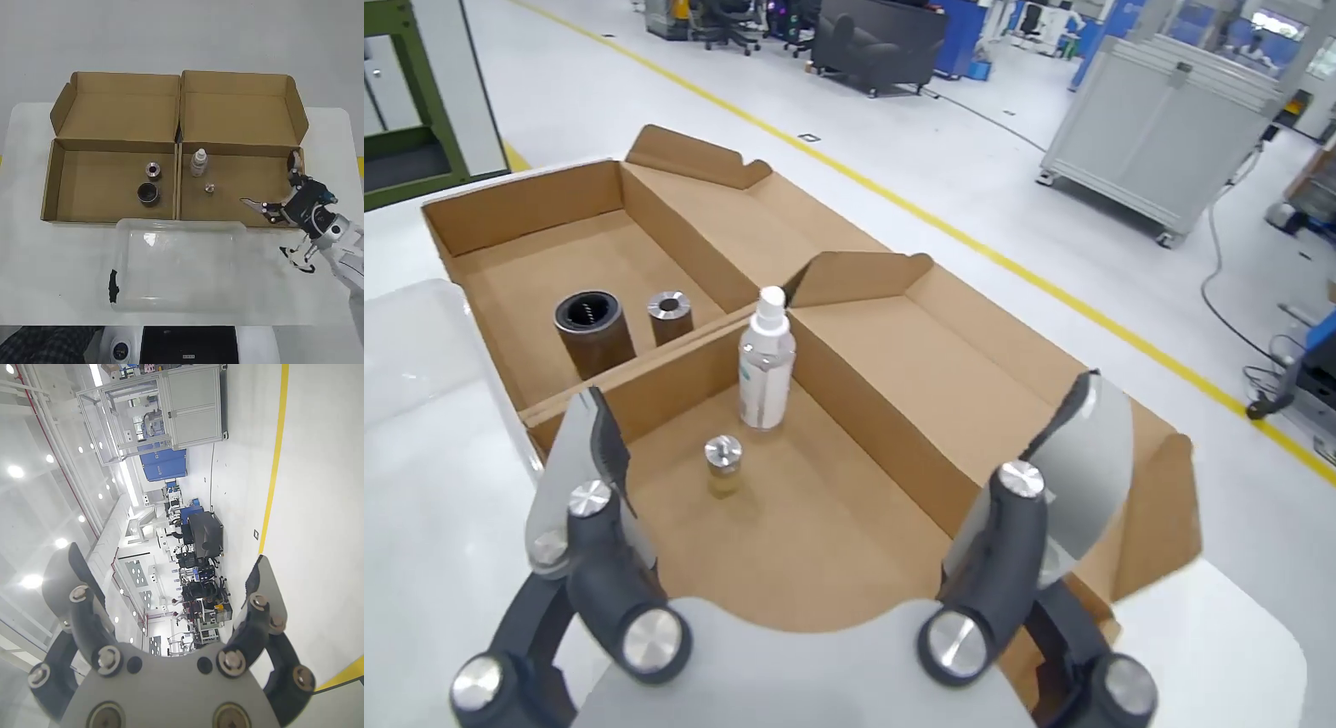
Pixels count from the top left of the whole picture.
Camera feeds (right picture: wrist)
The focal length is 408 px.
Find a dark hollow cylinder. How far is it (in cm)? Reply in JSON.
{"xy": [589, 330], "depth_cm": 30.5}
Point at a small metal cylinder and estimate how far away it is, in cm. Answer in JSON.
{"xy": [672, 316], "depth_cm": 36.3}
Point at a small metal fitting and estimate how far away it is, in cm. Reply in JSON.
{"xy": [725, 463], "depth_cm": 28.9}
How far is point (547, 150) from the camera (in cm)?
188.5
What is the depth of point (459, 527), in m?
0.277
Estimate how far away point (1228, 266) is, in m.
2.355
